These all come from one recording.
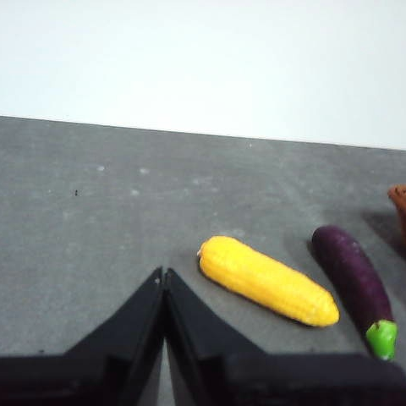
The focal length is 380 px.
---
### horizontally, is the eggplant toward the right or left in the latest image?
right

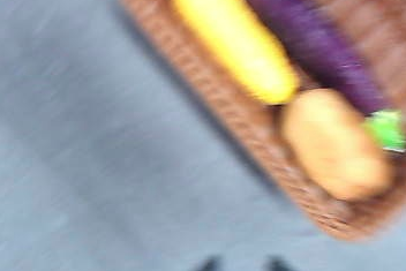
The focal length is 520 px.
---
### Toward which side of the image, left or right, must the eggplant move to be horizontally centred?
left

